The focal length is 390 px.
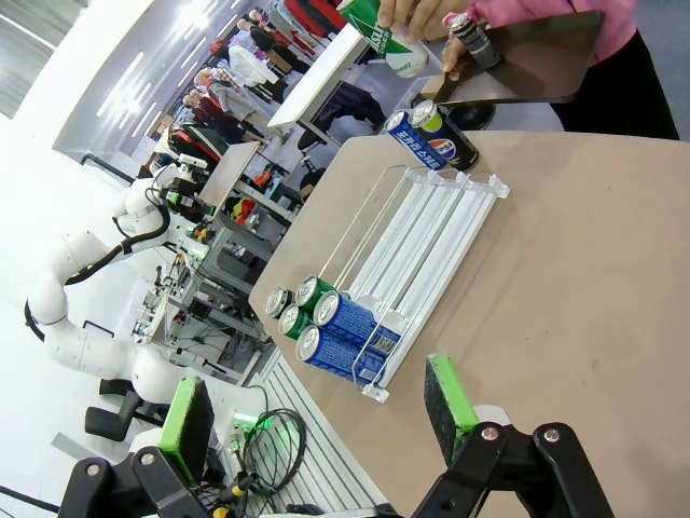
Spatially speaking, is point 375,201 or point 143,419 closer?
point 375,201

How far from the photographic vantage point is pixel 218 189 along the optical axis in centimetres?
275.7

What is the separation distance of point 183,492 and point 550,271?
478 millimetres

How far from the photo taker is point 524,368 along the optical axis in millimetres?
417

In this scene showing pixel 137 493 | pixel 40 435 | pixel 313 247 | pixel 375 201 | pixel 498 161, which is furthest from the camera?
pixel 40 435

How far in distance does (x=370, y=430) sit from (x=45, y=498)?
3257 millimetres

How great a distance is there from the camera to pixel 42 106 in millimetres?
3193

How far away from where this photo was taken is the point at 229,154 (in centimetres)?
313.3

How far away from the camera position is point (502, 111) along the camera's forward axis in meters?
2.099

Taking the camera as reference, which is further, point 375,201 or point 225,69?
point 225,69

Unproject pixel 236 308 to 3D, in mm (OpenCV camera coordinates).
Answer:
(-909, 333, 3170)

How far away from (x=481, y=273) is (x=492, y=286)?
0.031 meters

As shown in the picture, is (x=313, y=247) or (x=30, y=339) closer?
(x=313, y=247)

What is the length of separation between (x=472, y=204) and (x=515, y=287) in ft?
0.589

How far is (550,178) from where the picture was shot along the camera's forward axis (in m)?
0.512

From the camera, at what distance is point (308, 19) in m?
3.889

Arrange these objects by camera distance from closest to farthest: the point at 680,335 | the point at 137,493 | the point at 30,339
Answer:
the point at 137,493, the point at 680,335, the point at 30,339

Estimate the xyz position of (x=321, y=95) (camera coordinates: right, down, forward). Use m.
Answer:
(-0.130, -0.926, 1.968)

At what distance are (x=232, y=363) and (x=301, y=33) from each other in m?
3.884

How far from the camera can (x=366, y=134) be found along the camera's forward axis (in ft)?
10.953

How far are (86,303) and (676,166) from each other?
3.342m

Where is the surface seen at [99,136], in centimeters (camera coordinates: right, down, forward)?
(-307.5, -164.2, 403.0)

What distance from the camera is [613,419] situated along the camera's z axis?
30.5cm
